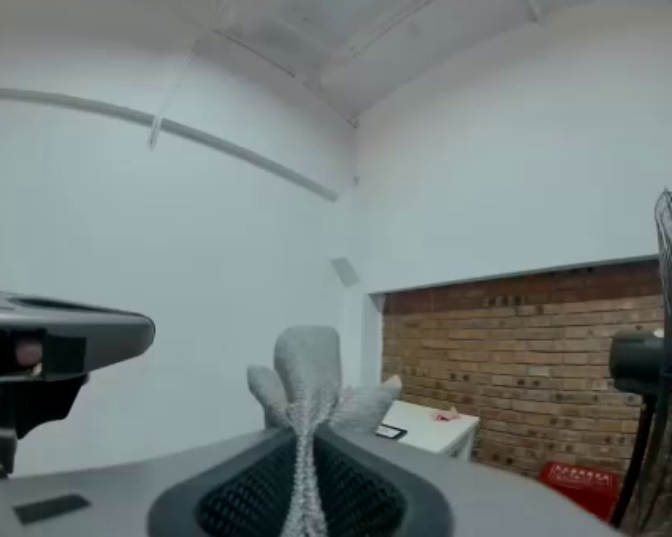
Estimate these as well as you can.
<question>How far off is the distant table at pixel <442, 425> from whoever took this picture? Tell me briefly.</question>
<answer>That's 813 millimeters.</answer>
<question>Quick one: the cloth at pixel <305, 415> nearer the lens than point <148, 374>?</question>
<answer>yes</answer>
<question>Estimate depth: point <346, 266>. Tell me briefly.</question>
<answer>I'd say 1622 millimeters.</answer>
<question>What's the distance from my viewpoint to point <517, 412>? Tell me briefly.</question>
<answer>916 millimeters.</answer>
<question>how far away is point <517, 412> from the distant table at pixel <442, 425>
Tell me briefly.</question>
<answer>Approximately 484 millimeters.</answer>
<question>depth of point <108, 303>
Tell me briefly.</question>
<answer>It's about 717 millimeters away.</answer>
<question>What's the camera's distance to point <162, 282>? Tell me briefly.</question>
<answer>I'd say 898 millimeters.</answer>
